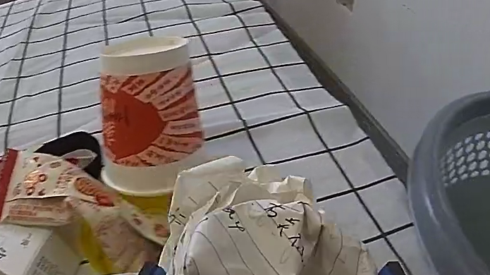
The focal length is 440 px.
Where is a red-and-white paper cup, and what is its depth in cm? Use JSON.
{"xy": [149, 104], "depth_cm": 22.4}
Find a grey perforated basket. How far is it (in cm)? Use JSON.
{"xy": [489, 219], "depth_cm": 41.5}
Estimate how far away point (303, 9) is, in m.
1.126
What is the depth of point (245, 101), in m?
0.341
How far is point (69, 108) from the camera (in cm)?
33.2
